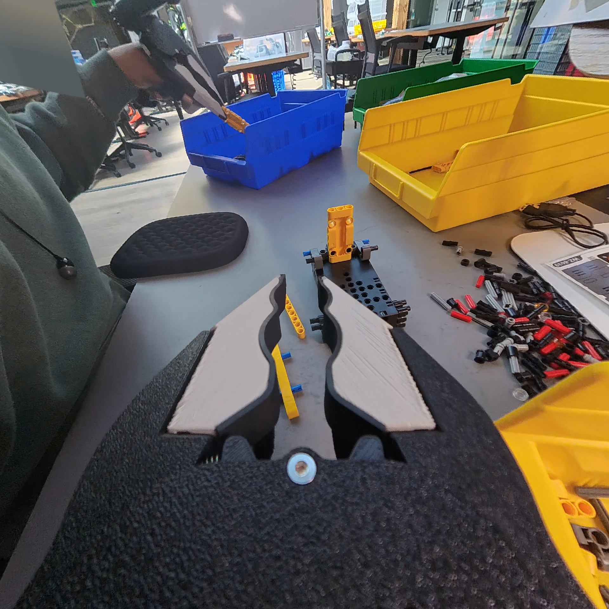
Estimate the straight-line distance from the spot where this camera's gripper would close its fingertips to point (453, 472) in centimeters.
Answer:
11.4

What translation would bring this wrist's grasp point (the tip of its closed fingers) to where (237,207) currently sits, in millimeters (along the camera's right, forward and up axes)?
(-117, 289, 153)

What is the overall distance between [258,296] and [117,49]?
0.569m

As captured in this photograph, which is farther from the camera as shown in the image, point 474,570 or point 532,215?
point 532,215

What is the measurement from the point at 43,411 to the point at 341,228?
10.69 inches

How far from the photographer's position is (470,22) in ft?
7.591

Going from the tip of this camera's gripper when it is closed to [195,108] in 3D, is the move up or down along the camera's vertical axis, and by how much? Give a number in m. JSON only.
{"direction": "up", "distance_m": 0.354}

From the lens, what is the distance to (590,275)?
232 millimetres

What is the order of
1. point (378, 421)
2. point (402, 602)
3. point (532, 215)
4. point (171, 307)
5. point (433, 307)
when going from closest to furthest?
point (402, 602) → point (378, 421) → point (433, 307) → point (171, 307) → point (532, 215)

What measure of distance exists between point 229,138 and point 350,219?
503 mm

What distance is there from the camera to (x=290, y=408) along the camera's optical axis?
185mm

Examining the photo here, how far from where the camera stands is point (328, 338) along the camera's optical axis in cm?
11.3

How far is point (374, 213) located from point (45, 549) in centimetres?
43.6

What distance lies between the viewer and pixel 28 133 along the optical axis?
35.7 centimetres

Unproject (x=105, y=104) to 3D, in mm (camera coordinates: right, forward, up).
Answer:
(-327, 420, 328)

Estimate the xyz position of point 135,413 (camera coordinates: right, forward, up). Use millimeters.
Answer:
(-44, 66, -28)

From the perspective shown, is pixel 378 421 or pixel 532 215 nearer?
pixel 378 421

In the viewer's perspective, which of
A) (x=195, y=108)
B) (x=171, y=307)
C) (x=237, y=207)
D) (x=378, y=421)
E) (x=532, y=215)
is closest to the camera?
(x=378, y=421)

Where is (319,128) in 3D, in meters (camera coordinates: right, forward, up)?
(0.030, 0.517, 0.356)

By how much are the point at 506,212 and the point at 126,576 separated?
0.434 meters

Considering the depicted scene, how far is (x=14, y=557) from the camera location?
0.151 meters

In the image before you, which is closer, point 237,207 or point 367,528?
point 367,528

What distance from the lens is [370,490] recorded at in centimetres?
4.9

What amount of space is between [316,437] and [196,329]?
15.8 centimetres

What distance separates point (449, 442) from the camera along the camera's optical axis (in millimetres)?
60

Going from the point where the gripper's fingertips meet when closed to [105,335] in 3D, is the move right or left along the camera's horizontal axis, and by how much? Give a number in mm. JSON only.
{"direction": "left", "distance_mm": 200}

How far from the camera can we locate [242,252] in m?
0.343
